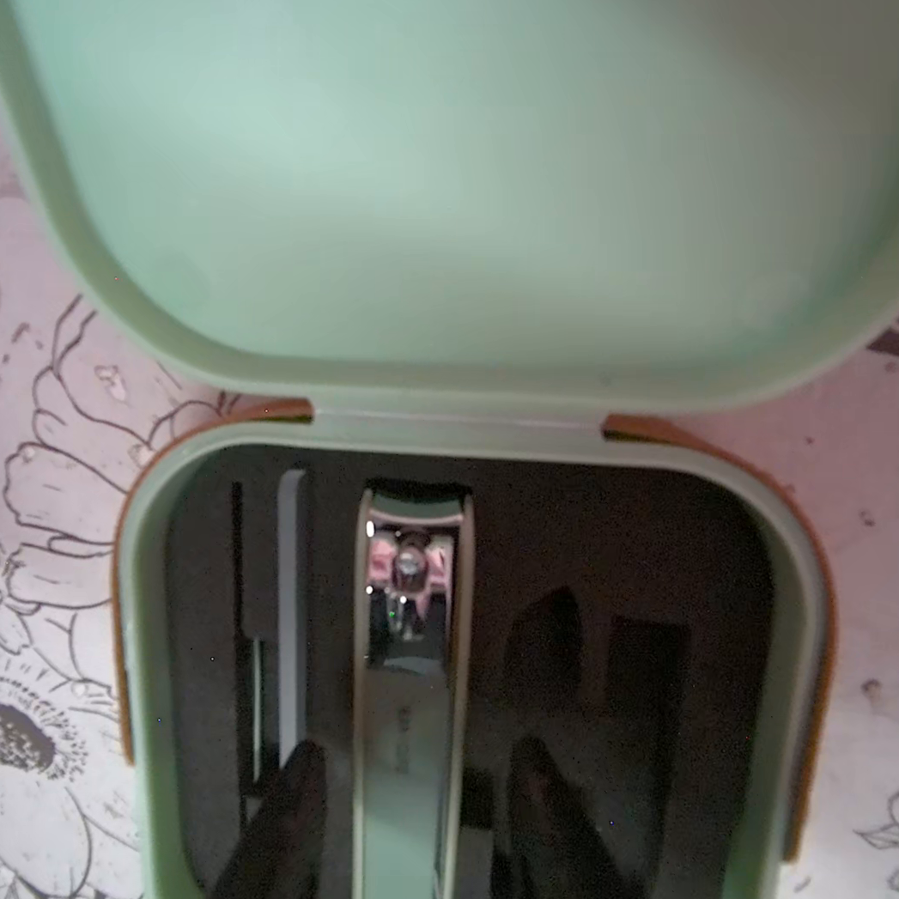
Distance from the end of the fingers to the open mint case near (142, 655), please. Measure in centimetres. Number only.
5.0
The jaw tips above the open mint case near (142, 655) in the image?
no
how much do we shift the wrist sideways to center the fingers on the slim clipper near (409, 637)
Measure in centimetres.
0.2 to the left
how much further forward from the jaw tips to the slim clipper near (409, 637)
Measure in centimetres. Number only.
0.7
